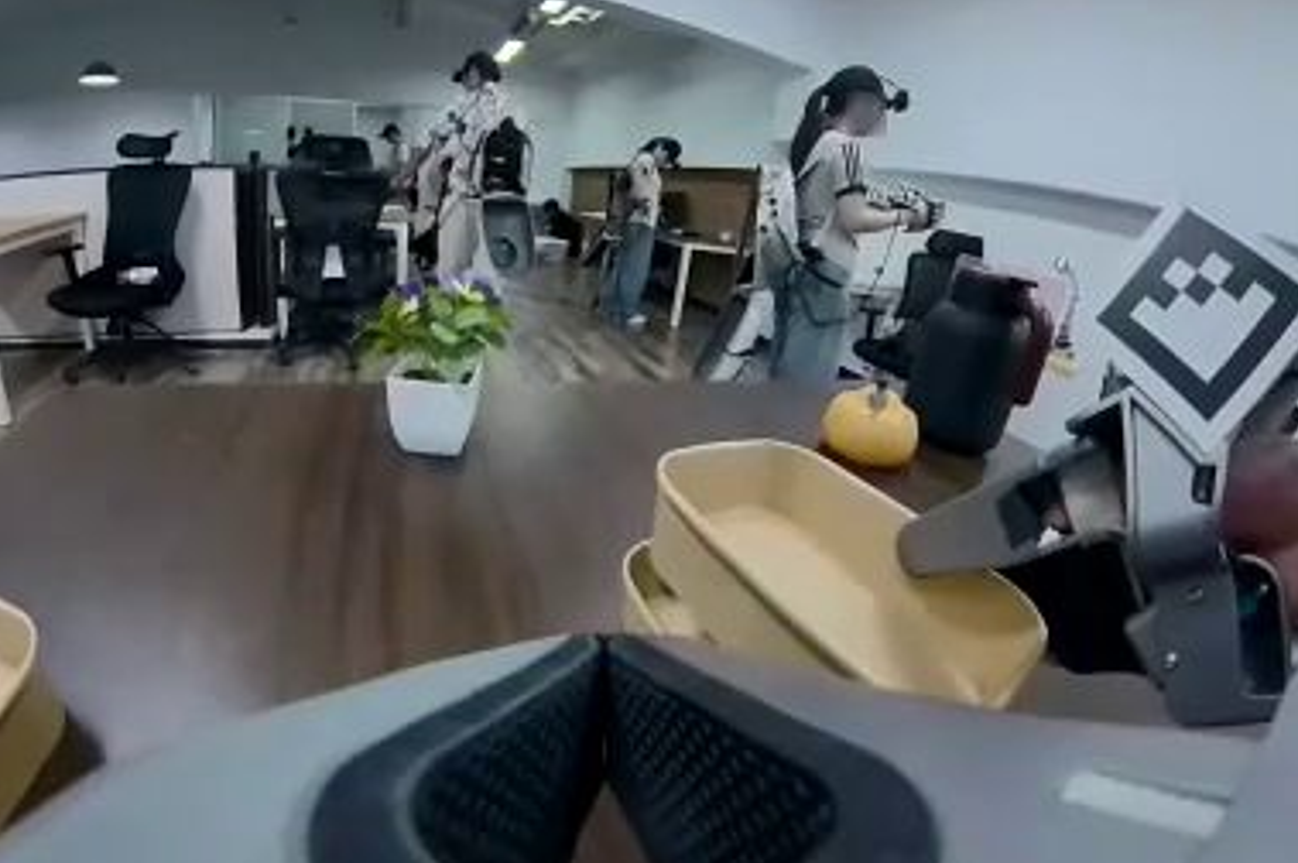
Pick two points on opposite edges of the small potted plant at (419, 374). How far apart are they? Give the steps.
True size ≈ 13.5 cm
Edge pixels: (395, 435), (457, 279)
Size in pixels = √((457 − 395)² + (435 − 279)²) = 168 px
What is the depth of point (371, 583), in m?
0.274
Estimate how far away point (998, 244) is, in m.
2.332
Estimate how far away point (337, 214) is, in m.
2.195
